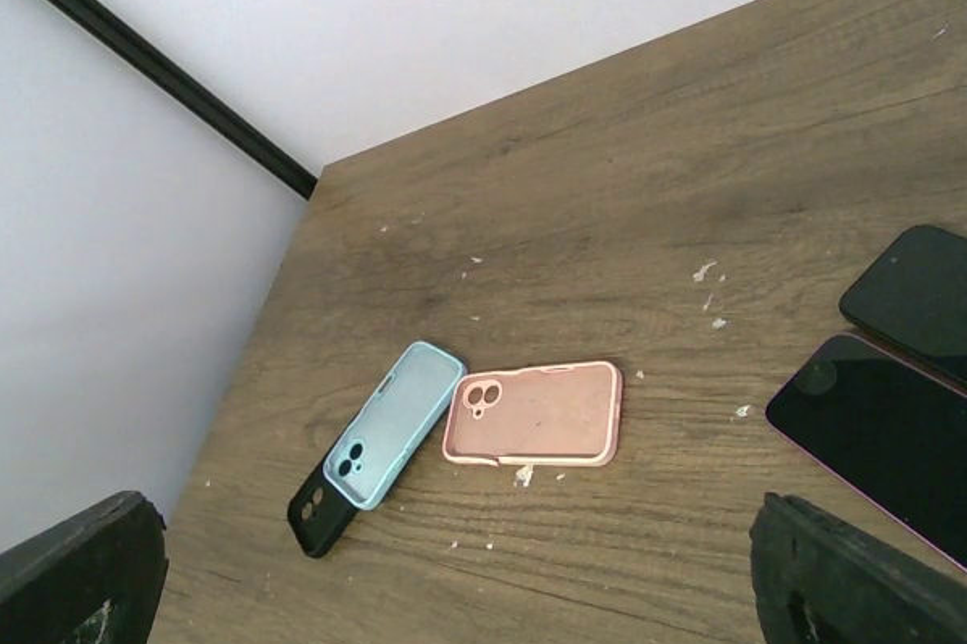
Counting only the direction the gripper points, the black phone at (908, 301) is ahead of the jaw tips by 253 mm.
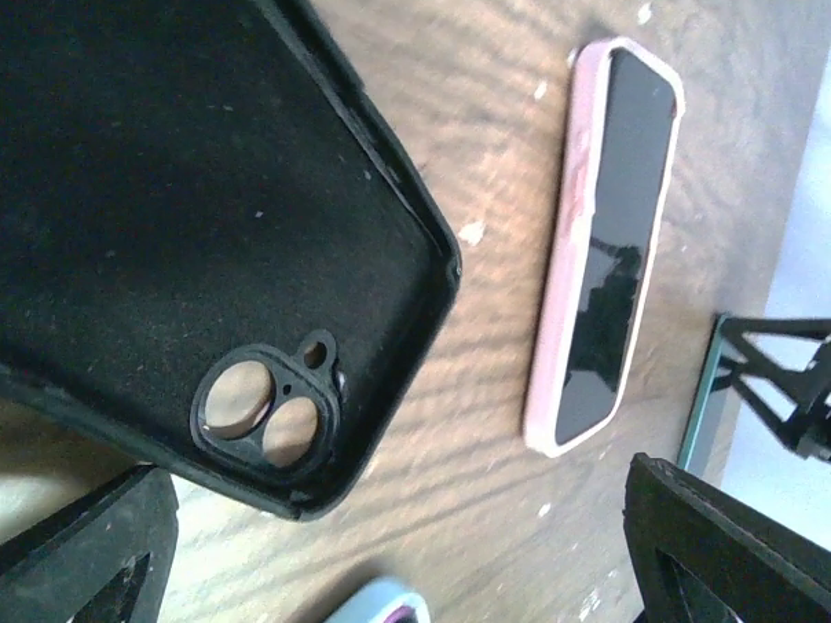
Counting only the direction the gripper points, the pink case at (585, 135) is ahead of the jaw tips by 117 mm.
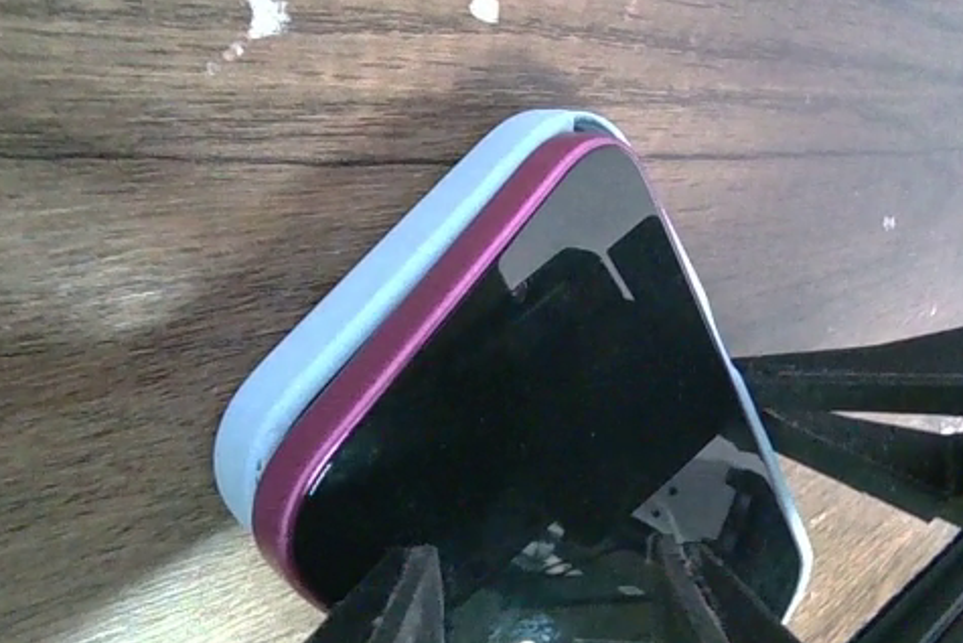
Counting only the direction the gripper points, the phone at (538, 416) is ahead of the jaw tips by 20 mm.
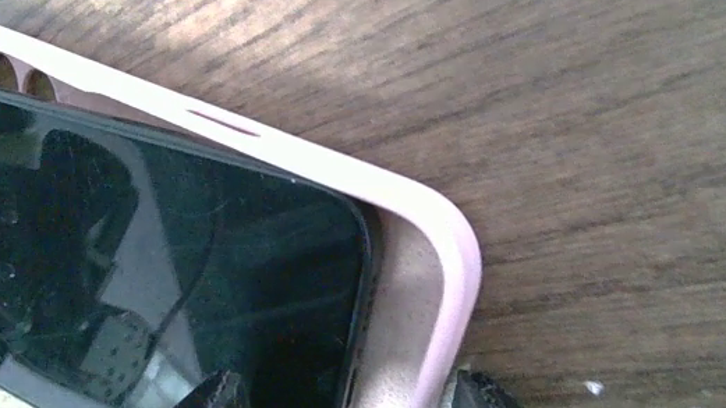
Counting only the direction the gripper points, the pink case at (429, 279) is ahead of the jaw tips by 7 mm.
